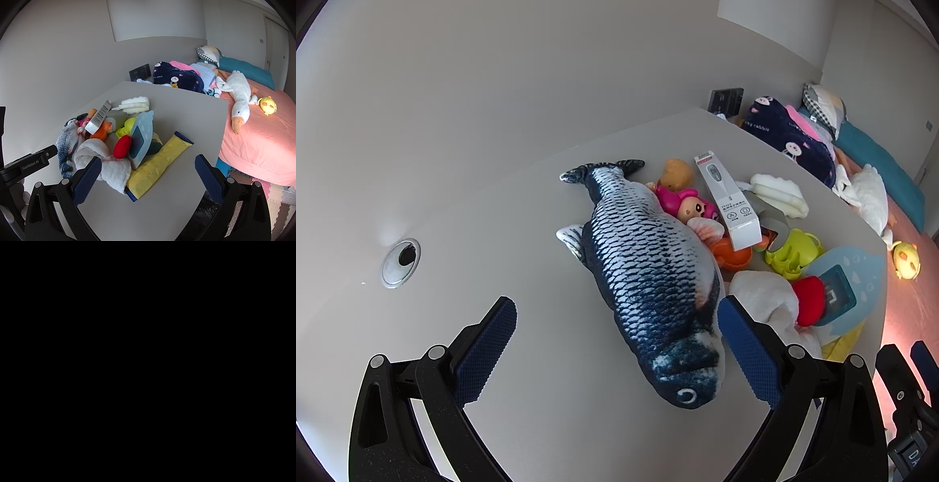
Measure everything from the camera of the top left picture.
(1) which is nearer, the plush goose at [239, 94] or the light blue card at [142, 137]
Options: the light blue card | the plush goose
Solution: the light blue card
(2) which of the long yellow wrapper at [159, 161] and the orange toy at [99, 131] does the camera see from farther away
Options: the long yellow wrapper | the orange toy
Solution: the orange toy
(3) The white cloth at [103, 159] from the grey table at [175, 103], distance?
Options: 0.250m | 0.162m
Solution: 0.250m
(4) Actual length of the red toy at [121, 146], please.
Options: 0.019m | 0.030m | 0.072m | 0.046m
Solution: 0.046m
